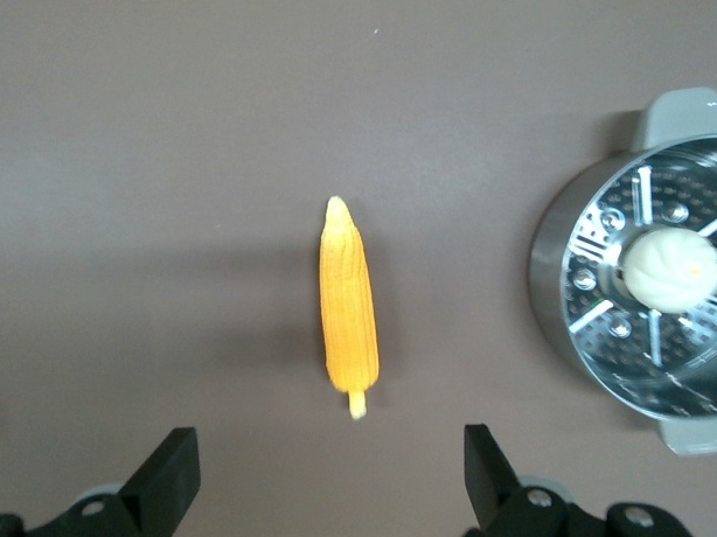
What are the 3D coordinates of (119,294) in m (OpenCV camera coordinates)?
(-0.236, 0.026, 0.446)

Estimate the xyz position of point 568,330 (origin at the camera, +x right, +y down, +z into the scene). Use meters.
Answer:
(0.170, 0.051, 0.362)

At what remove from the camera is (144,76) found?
1.376 feet

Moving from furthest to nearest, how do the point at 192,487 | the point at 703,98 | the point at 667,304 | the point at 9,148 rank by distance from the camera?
the point at 9,148, the point at 667,304, the point at 703,98, the point at 192,487

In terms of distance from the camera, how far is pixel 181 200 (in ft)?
1.422

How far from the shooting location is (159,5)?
0.411 meters

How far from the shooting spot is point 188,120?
424 mm

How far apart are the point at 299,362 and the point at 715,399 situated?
1.261 feet

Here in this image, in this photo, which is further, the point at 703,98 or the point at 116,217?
the point at 116,217

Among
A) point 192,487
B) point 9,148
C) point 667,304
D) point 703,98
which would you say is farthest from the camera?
point 9,148

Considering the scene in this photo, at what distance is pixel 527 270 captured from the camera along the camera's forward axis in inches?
17.15

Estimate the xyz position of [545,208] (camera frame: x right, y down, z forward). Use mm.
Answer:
(179, -57, 428)

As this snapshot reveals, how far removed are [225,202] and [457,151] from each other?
22.5cm

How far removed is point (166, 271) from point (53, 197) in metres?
0.129

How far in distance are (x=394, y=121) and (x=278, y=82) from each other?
0.372 feet

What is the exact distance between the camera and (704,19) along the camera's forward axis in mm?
404

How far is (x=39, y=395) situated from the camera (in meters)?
0.460

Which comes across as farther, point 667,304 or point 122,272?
point 122,272

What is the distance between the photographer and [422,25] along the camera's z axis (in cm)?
40.9

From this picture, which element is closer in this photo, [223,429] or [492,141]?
[492,141]

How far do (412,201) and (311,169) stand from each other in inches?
3.97

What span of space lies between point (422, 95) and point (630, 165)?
0.186 meters

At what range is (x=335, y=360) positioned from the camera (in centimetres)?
41.4
